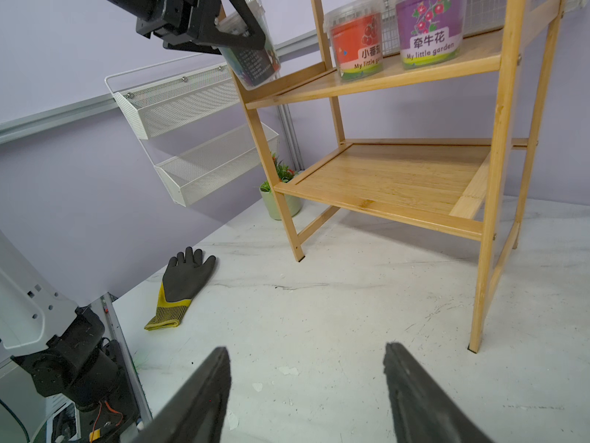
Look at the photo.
### How much farther from the viewer is the point at x=443, y=202 than the point at x=448, y=417? [centimetres] Number only.
22.9

### How much farther from the viewer is the point at x=138, y=334 than the point at x=334, y=395? [centimetres] Number only.
20.1

### How much farther from the viewer is the point at x=298, y=417 than the point at x=349, y=47? [centimetres] Number only.
4.8

### What's the distance from my viewpoint to the point at x=413, y=349? [centimetres] Number only.
34.0

### How far off is the point at x=413, y=349 from the point at x=298, y=417? [centimetres] Number only.
17.4

